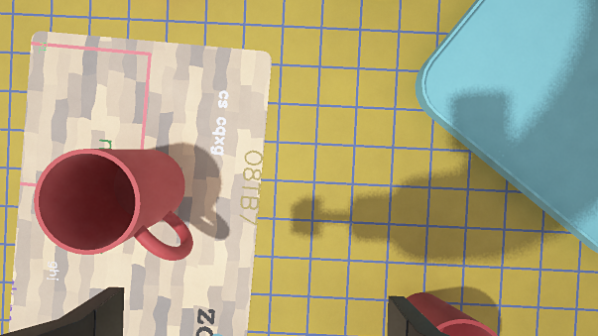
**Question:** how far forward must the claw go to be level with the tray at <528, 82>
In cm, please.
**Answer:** Estimated 20 centimetres.

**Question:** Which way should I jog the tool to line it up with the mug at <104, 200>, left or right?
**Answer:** Pretty sure it's left.

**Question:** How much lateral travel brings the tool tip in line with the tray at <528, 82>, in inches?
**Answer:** About 9 inches right.

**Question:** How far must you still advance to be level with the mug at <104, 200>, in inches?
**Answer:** That'd be 7 inches.

